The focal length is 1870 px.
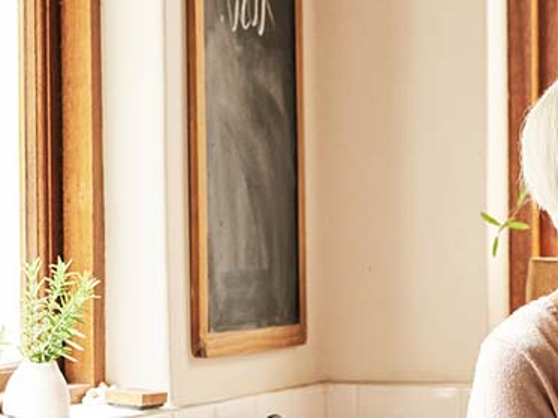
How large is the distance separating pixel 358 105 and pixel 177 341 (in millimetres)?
638

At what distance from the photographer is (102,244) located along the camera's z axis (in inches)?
124

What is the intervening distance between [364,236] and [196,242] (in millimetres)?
476

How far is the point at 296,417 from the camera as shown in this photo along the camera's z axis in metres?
3.42

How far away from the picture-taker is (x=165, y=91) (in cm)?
306

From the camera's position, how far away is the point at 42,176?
10.2ft

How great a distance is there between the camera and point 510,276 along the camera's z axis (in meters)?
3.53

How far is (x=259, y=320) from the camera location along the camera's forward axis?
3.34 m

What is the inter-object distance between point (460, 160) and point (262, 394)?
1.85 feet

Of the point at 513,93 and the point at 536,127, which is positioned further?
the point at 513,93

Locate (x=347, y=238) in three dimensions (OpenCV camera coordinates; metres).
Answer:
(0.13, 0.05, 3.51)

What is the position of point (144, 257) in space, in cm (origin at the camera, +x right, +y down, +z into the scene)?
(-22, 8, 312)

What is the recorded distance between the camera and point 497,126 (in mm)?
3463

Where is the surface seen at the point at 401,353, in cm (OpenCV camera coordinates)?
(23, 27, 349)

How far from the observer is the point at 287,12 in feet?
11.1

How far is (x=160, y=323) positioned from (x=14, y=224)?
28cm

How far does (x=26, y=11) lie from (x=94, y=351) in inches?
22.3

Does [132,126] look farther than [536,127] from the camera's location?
Yes

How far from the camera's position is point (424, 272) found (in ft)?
11.4

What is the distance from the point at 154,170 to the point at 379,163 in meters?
0.55

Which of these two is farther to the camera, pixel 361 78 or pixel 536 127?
pixel 361 78
